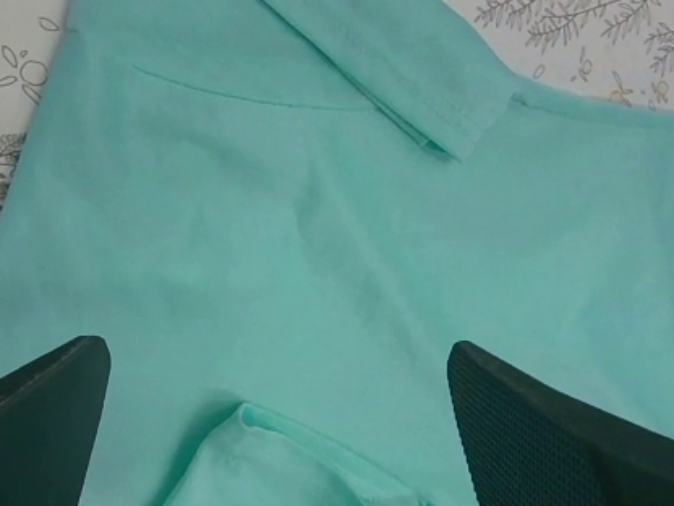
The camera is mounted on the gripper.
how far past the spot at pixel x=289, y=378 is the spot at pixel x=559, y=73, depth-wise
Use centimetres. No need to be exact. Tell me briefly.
Something like 4 centimeters.
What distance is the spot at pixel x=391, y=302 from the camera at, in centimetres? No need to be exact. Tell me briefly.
28 centimeters, roughly.
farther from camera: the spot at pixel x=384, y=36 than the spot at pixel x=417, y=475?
Nope.
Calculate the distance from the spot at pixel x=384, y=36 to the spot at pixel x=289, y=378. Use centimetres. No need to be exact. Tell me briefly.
Around 14 centimeters.
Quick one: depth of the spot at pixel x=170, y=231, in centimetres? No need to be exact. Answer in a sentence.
That's 23 centimeters.
